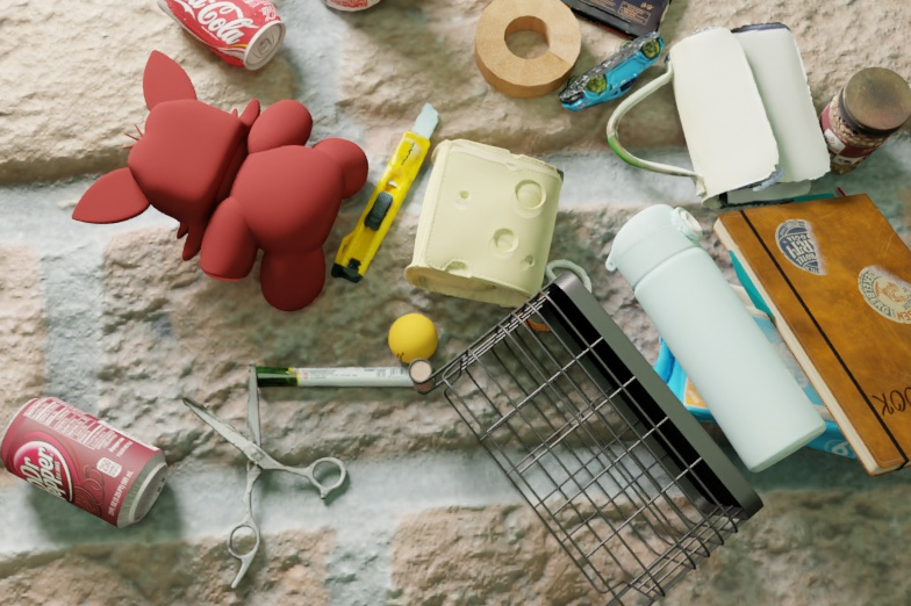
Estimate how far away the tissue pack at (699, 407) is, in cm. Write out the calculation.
Edge pixels: (661, 341), (855, 458)
Actual size: about 18.3 cm
Size in the image = sqrt((855 - 661)^2 + (458 - 341)^2) = 227 px
Focal length: about 1070 px
Distance = focal length * actual size / size in the image = 1070 * 18.3 / 227 = 86.3 cm
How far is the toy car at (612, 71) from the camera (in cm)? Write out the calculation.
Edge pixels: (562, 107), (663, 39)
Actual size: about 10.6 cm
Size in the image = sqrt((663 - 562)^2 + (107 - 39)^2) = 122 px
Distance = focal length * actual size / size in the image = 1070 * 10.6 / 122 = 93.0 cm
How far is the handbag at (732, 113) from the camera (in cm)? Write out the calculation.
Edge pixels: (606, 136), (823, 136)
Actual size: about 18.6 cm
Size in the image = 823 - 606 = 217 px
Distance = focal length * actual size / size in the image = 1070 * 18.6 / 217 = 91.7 cm
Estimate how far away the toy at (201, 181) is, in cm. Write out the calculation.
Edge pixels: (90, 186), (323, 289)
Actual size: about 20.4 cm
Size in the image = sqrt((323 - 90)^2 + (289 - 186)^2) = 255 px
Distance = focal length * actual size / size in the image = 1070 * 20.4 / 255 = 85.6 cm
